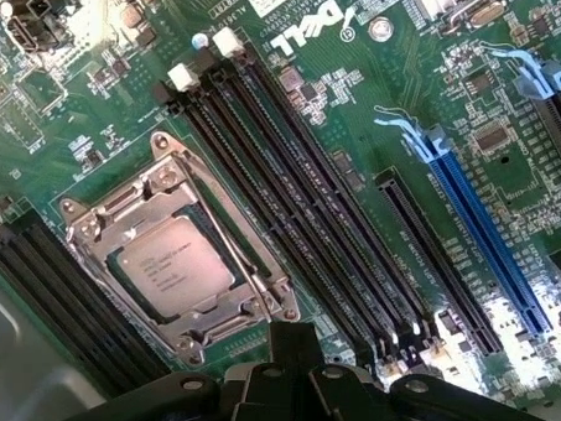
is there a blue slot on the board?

Yes, on the right side.

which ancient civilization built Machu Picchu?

The Inca

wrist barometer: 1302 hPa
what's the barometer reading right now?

The wrist barometer reads 1302 hPa.

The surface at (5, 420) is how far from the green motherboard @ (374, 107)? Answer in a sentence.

The actual distance between the green motherboard @ (374, 107) and the surface at (5, 420) is close to 20.5 centimeters.

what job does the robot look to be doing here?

It seems to be working on a computer motherboard, possibly handling memory or other parts.

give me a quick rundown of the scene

A green circuit board fills most of the view, with a processor in a metal frame and long dark slots on both sides of it. A blue slot with a light blue latch sits to the right. Black gripper parts show at the bottom edge.

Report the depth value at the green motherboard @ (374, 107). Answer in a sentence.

The green motherboard @ (374, 107) has a depth from the camera of 18.0 centimeters.

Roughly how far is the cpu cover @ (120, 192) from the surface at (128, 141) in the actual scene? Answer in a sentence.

The estimated distance from the surface at (128, 141) to the cpu cover @ (120, 192) is 2.2 centimeters.

